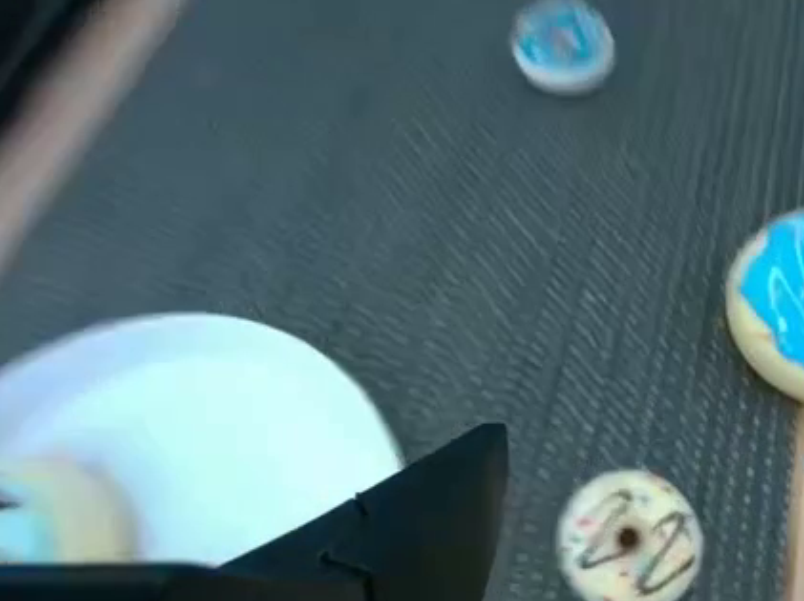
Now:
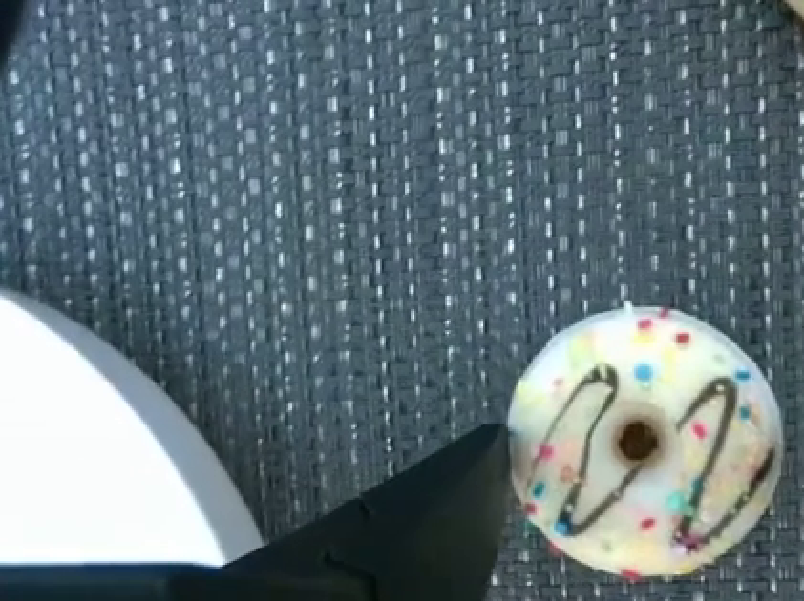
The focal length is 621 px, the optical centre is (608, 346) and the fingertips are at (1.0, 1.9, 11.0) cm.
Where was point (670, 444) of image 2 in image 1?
[645, 540]
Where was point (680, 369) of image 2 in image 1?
[661, 502]
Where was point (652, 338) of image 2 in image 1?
[652, 483]
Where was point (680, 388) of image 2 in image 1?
[658, 511]
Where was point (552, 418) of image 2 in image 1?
[600, 510]
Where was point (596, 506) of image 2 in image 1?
[601, 558]
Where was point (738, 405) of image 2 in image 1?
[683, 527]
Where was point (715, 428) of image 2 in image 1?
[669, 535]
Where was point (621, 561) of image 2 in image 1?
[605, 589]
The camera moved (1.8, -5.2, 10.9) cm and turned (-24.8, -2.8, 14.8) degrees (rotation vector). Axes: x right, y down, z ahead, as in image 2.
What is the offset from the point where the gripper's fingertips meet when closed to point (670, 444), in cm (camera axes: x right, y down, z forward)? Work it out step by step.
Same point in image 1: (645, 540)
Lens distortion: small
Corrected for the turn = (645, 540) rotated by (24.8, 2.8, -14.8) degrees = (687, 249)
Shift in y = 249 - 444 = -195 px
Pixels from centre = 249 - 346 = -97 px
Depth = (focal length * move down - pixels from centre * move ahead) / shift = (621 * (-5.2) - (-97) * 10.9) / (-195) = (-3229.2 - (-1057.3)) / (-195) = -2171.9 / (-195) = 11.1 cm
Right of the camera = (x - centre x) * depth / focal length = (670 - 608) * 11.1 / 621 = 1.1 cm
Down from the camera = (y - centre y) * depth / focal length = (444 - 346) * 11.1 / 621 = 1.8 cm
From the fingertips = (right, down, depth) - fingertips = (1.1, 1.8, 11.1) - (1.0, 1.9, 11.0) = (0.1, -0.1, 0.1) cm
Between the fingers? yes
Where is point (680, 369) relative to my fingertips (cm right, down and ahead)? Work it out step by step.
Same point in image 1: (661, 502)
Lens distortion: small
Corrected for the turn = (661, 502) rotated by (24.8, 2.8, -14.8) degrees = (694, 209)
Shift in y = 209 - 369 = -160 px
Pixels from centre = 209 - 346 = -137 px
Depth = (focal length * move down - pixels from centre * move ahead) / shift = (621 * (-5.2) - (-137) * 10.9) / (-160) = (-3229.2 - (-1493.3)) / (-160) = -1735.9 / (-160) = 10.8 cm
Right of the camera = (x - centre x) * depth / focal length = (680 - 608) * 10.8 / 621 = 1.3 cm
Down from the camera = (y - centre y) * depth / focal length = (369 - 346) * 10.8 / 621 = 0.4 cm
From the fingertips = (right, down, depth) - fingertips = (1.3, 0.4, 10.8) - (1.0, 1.9, 11.0) = (0.3, -1.5, -0.2) cm
Between the fingers? maybe
